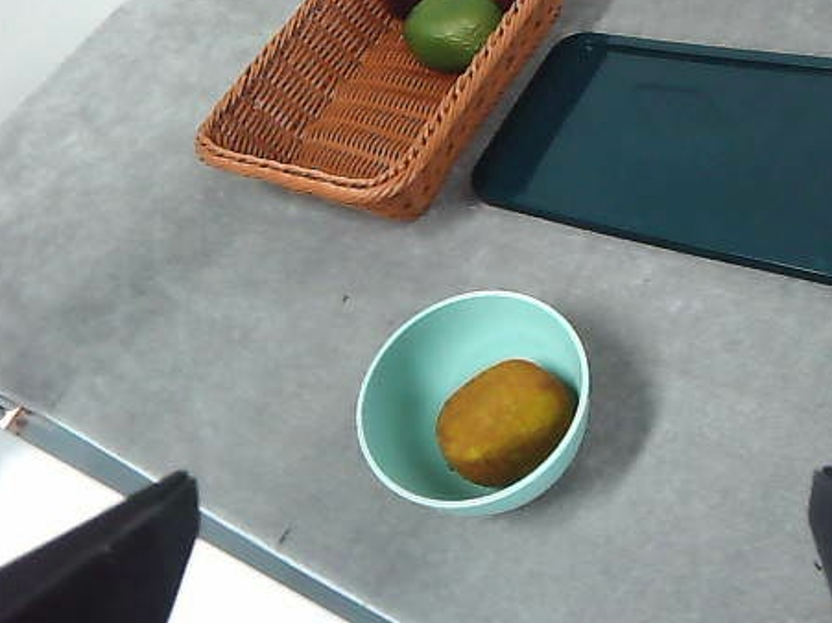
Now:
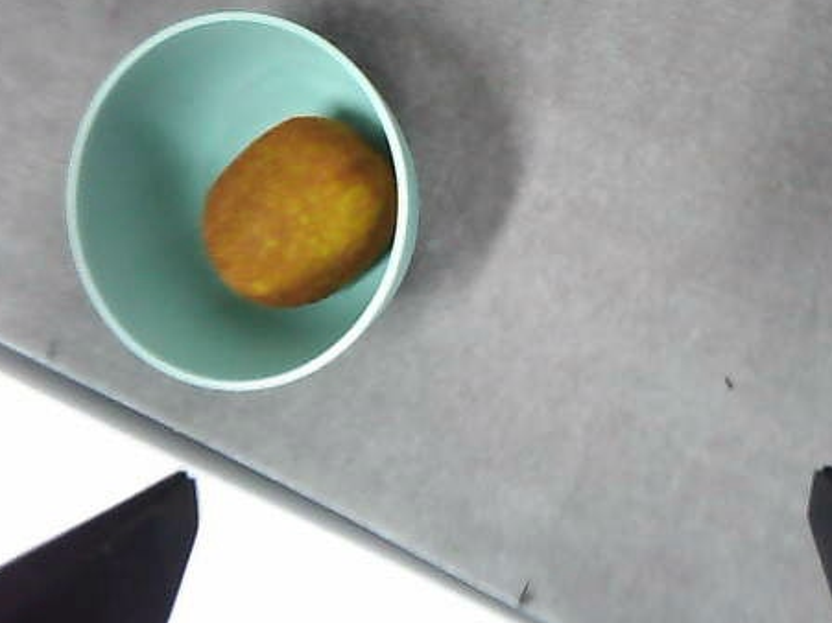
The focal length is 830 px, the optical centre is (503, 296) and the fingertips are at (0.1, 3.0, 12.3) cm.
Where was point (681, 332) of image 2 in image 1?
[777, 527]
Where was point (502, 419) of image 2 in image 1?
[634, 593]
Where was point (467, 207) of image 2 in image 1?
[615, 438]
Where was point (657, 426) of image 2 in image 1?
[762, 600]
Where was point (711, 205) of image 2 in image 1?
[792, 440]
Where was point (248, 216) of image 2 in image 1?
[475, 406]
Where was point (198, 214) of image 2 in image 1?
[426, 429]
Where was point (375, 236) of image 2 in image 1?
[555, 430]
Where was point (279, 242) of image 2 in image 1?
[494, 421]
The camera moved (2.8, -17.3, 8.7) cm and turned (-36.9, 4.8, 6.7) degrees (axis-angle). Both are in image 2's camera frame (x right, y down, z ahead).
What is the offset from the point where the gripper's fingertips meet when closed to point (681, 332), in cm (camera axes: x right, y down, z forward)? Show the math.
Same point in image 1: (777, 527)
Lens distortion: small
Without the rotation = (777, 527) rotated by (36.9, -4.8, -6.7) degrees = (703, -58)
Parallax in y = -58 - 332 = -390 px
Pixels from centre = -58 - 296 = -354 px
Depth = (focal length · move down - pixels from centre · move ahead) / parallax = (830 · (-17.3) - (-354) · 8.7) / (-390) = (-14359 - (-3079.8)) / (-390) = -11279.2 / (-390) = 28.9 cm
Right of the camera = (x - centre x) · depth / focal length = (681 - 503) · 28.9 / 830 = 6.2 cm
Down from the camera = (y - centre y) · depth / focal length = (332 - 296) · 28.9 / 830 = 1.3 cm
Offset = (right, down, depth) - fingertips = (6.2, 1.3, 28.9) - (0.1, 3.0, 12.3) = (6.1, -1.7, 16.6) cm
Between the fingers? no
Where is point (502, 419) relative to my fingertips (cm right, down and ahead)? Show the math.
Same point in image 1: (634, 593)
Lens distortion: small
Without the rotation = (634, 593) rotated by (36.9, -4.8, -6.7) degrees = (561, 26)
Parallax in y = 26 - 419 = -393 px
Pixels from centre = 26 - 296 = -270 px
Depth = (focal length · move down - pixels from centre · move ahead) / parallax = (830 · (-17.3) - (-270) · 8.7) / (-393) = (-14359 - (-2349)) / (-393) = -12010 / (-393) = 30.6 cm
Right of the camera = (x - centre x) · depth / focal length = (502 - 503) · 30.6 / 830 = 0.0 cm
Down from the camera = (y - centre y) · depth / focal length = (419 - 296) · 30.6 / 830 = 4.5 cm
Offset = (right, down, depth) - fingertips = (0.0, 4.5, 30.6) - (0.1, 3.0, 12.3) = (-0.1, 1.5, 18.3) cm
Between the fingers? no
